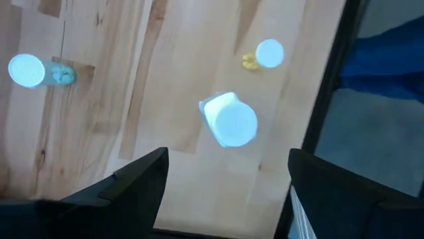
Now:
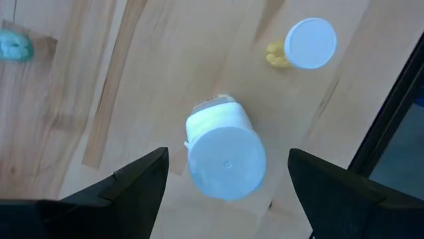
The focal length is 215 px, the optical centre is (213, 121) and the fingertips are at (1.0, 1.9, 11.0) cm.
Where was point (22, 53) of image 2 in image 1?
[70, 79]
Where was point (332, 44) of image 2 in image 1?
[281, 55]
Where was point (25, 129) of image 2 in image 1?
[71, 137]
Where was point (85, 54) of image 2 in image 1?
[116, 75]
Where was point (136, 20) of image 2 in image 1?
[153, 47]
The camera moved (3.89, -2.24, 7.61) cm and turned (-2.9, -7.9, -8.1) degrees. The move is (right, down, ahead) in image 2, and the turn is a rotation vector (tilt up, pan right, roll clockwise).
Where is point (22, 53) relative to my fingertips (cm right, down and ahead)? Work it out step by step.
Match in image 1: (70, 79)
Lens distortion: small
With the camera's turn undone = (70, 79) rotated by (2.9, 7.9, 8.1) degrees = (115, 55)
Shift in x = 115 - 22 = 93 px
Pixels from centre = 115 - 213 = -98 px
Depth = (focal length · move right - pixels from centre · move ahead) / shift = (215 · 3.89 - (-98) · 7.61) / 93 = (836.35 - (-745.78)) / 93 = 1582.13 / 93 = 17.0 cm
Right of the camera ≈ -15.3 cm
Down from the camera ≈ -5.4 cm
From the fingertips = (right, down, depth) - fingertips = (-15.3, -5.4, 17.0) - (1.0, 1.9, 11.0) = (-16.3, -7.3, 6.0) cm
Between the fingers? no
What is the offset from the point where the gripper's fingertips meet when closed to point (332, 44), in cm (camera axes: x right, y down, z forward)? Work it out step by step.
Match in image 1: (281, 55)
Lens distortion: small
With the camera's turn undone = (281, 55) rotated by (2.9, 7.9, 8.1) degrees = (327, 52)
Shift in y = 52 - 44 = 8 px, too small to triangulate
Depth ≈ 10.9 cm
Right of the camera = (x - centre x) · depth / focal length = (332 - 213) · 10.9 / 215 = 6.0 cm
Down from the camera = (y - centre y) · depth / focal length = (44 - 121) · 10.9 / 215 = -3.9 cm
From the fingertips = (right, down, depth) - fingertips = (6.0, -3.9, 10.9) - (1.0, 1.9, 11.0) = (5.0, -5.8, -0.1) cm
Between the fingers? no
